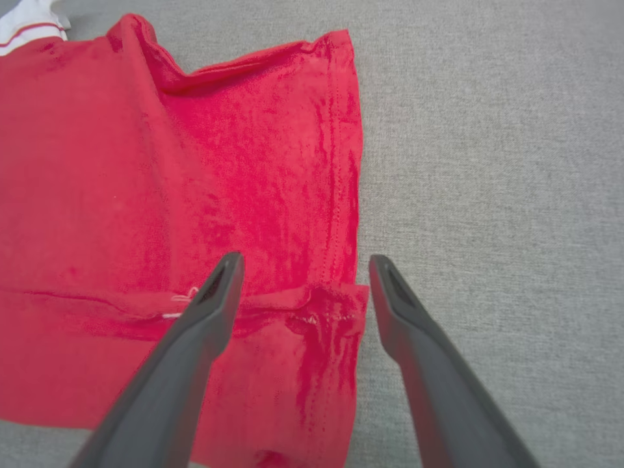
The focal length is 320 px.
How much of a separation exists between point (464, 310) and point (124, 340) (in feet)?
0.52

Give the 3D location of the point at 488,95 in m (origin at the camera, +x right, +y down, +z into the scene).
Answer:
(0.105, -0.083, 0.194)

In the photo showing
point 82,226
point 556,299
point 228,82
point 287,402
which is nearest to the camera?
point 287,402

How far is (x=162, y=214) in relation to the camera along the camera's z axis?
0.17 metres

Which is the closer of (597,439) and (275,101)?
(597,439)

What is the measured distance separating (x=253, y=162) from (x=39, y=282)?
0.434 feet

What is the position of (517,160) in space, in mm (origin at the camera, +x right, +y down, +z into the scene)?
(110, -40, 175)

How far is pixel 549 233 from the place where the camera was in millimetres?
159

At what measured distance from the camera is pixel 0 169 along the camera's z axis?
19.1 cm

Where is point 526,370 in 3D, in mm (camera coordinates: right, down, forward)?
(91, 58, 138)

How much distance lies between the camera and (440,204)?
16.7cm

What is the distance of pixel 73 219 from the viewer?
0.565 feet

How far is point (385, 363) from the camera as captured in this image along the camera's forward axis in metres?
0.14

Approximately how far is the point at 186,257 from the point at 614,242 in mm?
209

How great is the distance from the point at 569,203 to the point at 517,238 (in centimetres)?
3.5

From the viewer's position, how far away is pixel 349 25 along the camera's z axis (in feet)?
0.76

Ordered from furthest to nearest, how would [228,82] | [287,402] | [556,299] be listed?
[228,82] > [556,299] > [287,402]

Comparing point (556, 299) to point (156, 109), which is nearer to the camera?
point (556, 299)

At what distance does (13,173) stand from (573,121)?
13.45 inches

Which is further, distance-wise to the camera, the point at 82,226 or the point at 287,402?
the point at 82,226

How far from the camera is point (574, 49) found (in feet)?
0.69

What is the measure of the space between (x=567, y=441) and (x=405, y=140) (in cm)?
15.5

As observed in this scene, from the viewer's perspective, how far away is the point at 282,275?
15.3cm
